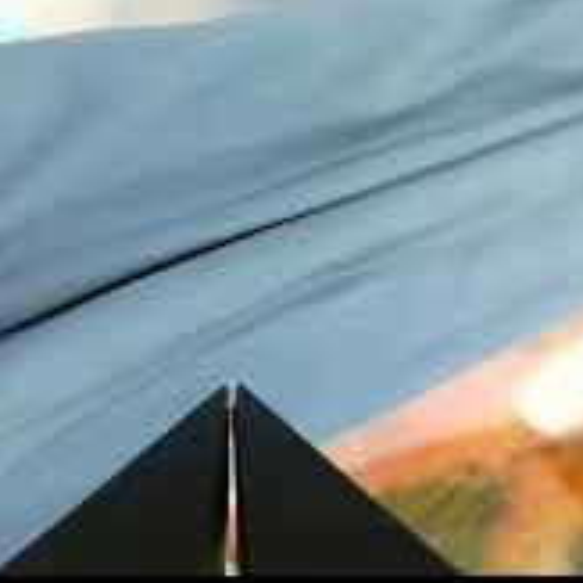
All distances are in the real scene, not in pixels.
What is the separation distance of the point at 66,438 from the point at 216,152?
0.118m

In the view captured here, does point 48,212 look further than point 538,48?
No

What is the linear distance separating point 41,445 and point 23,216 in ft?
0.274

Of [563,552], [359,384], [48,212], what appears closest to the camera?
[48,212]

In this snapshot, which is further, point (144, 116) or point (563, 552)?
point (563, 552)

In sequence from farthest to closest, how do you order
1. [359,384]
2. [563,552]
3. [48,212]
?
1. [563,552]
2. [359,384]
3. [48,212]

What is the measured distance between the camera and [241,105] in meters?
0.316

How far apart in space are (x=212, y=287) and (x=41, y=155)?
87 millimetres

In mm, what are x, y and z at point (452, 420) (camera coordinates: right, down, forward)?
(83, 67, 451)

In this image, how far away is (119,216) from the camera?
0.301 meters

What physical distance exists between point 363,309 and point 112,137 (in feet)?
0.473

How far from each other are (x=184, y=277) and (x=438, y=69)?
145 millimetres

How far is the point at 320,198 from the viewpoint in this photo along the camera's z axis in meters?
0.356

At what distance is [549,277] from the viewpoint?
0.458m

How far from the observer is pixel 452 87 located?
0.382 metres

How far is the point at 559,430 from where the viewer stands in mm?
514

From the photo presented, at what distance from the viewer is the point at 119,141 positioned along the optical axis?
11.55 inches

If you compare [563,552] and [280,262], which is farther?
[563,552]

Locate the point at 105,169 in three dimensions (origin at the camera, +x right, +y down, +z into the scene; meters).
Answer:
(-0.064, -0.042, 0.293)

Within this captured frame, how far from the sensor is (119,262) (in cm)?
30.6

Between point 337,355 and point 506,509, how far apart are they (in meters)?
0.182

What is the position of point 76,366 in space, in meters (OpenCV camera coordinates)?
(-0.077, 0.027, 0.305)

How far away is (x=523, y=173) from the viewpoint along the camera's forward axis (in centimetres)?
42.8
